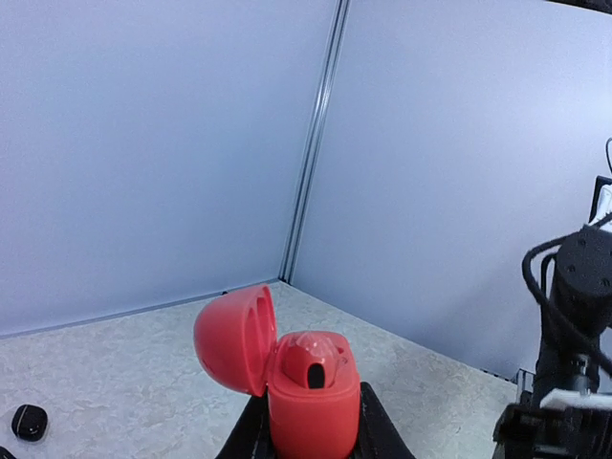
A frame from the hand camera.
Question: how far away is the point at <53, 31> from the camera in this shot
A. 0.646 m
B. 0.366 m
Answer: B. 0.366 m

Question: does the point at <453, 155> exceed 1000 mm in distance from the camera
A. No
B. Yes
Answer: A. No

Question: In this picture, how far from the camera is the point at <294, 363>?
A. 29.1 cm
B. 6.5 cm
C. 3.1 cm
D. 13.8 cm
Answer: B. 6.5 cm

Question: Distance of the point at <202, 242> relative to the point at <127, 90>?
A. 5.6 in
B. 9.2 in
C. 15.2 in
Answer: C. 15.2 in

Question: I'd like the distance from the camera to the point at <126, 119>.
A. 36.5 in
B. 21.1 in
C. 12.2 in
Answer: B. 21.1 in

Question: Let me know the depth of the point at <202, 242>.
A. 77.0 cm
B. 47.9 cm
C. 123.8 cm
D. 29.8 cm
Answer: A. 77.0 cm

